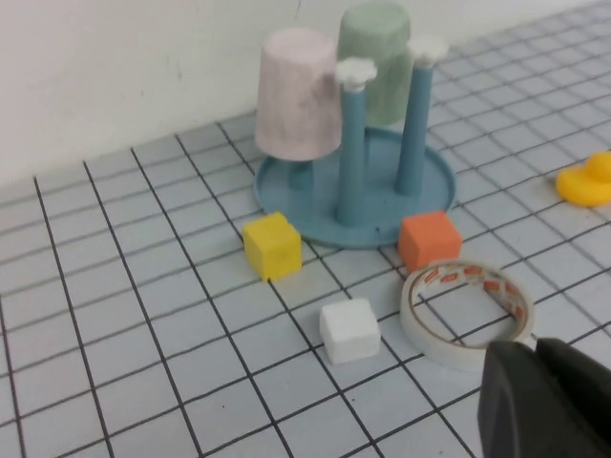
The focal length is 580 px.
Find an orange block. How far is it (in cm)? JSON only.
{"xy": [430, 238], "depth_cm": 44.4}
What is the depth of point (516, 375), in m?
0.095
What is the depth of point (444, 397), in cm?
37.9
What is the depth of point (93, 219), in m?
0.522
